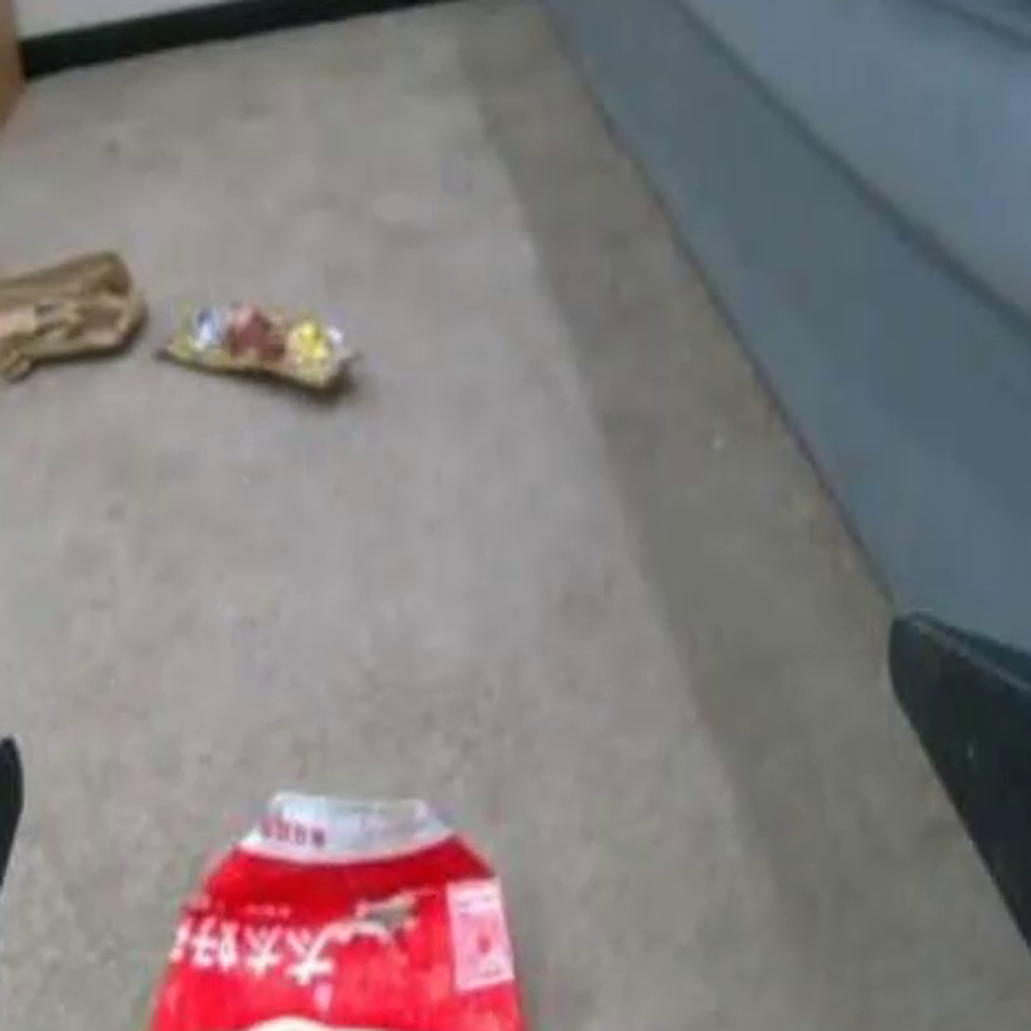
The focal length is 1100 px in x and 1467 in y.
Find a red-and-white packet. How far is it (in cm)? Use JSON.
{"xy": [341, 953], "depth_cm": 48.6}
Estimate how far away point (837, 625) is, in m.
0.621
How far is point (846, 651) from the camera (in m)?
0.606
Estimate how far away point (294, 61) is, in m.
1.603
